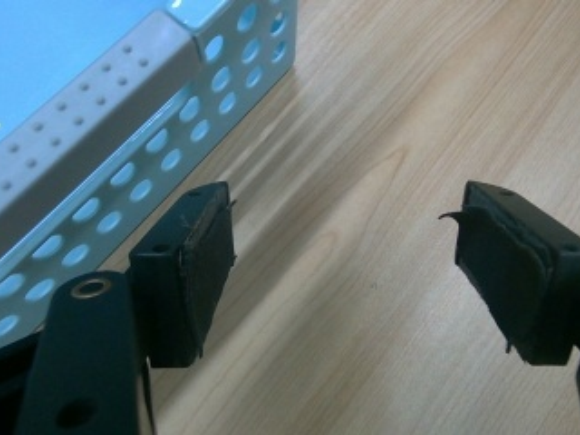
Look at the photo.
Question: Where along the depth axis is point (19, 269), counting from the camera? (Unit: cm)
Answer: Around 11.6 centimeters.

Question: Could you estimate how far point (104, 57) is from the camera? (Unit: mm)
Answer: Around 84 millimeters.

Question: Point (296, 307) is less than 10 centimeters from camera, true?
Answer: No.

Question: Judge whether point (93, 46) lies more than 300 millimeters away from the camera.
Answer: No.

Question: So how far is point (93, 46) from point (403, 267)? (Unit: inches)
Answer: Around 6.6 inches.

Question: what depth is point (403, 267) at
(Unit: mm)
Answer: Around 153 millimeters.

